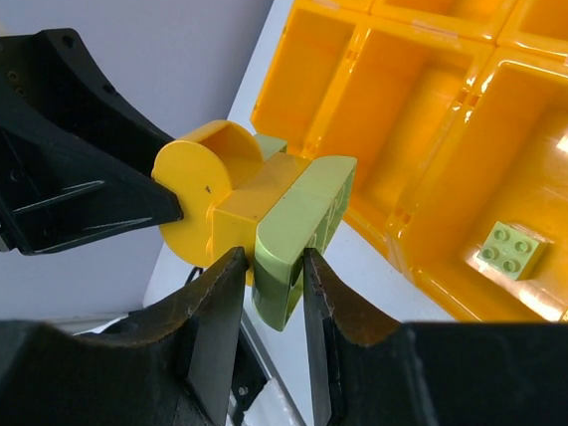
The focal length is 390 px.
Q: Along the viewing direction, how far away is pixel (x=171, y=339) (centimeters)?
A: 6.4 centimeters
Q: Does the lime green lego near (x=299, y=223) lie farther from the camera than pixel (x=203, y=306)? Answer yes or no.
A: yes
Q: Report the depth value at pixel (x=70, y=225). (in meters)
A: 0.193 meters
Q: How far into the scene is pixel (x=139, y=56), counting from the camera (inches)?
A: 22.8 inches
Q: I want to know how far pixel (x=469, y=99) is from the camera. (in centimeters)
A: 24.6 centimeters
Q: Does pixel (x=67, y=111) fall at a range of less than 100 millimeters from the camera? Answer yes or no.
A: no
